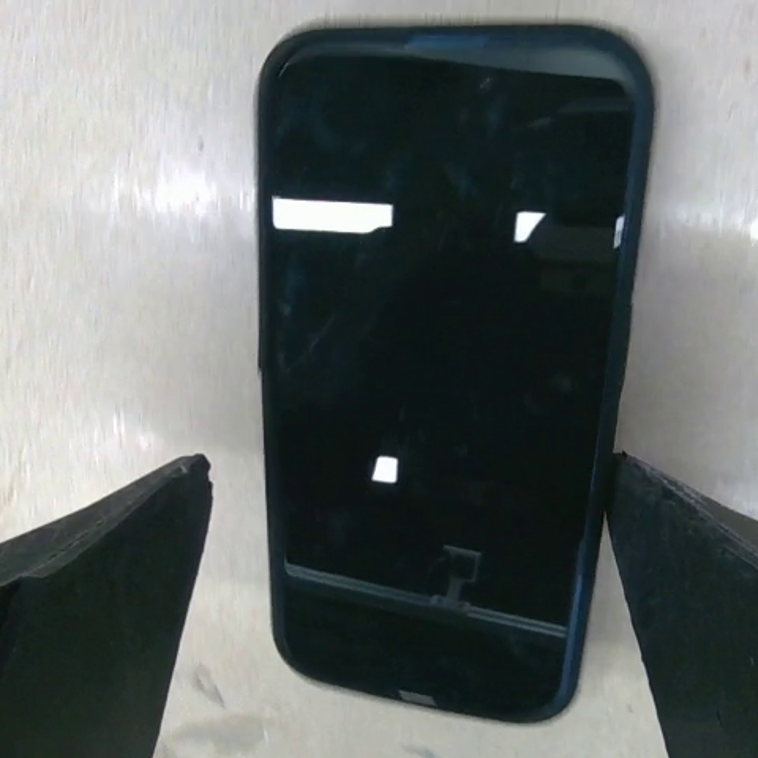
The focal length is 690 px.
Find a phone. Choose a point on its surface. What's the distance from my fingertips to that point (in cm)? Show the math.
Where the fingertips would meet: pixel (401, 510), depth ≈ 14.8 cm
Phone: pixel (455, 135), depth ≈ 12.9 cm
Forward = object depth − fingertip depth = 12.9 − 14.8 = -1.9 cm
Right of the fingertips ≈ 1.0 cm
Down from the fingertips ≈ -7.4 cm
Straight-line distance = √(forward² + right² + down²) = √((-1.9)² + 1.0² + (-7.4)²) = 7.7 cm
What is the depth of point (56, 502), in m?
0.188
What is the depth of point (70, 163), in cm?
15.6
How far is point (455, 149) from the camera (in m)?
0.130
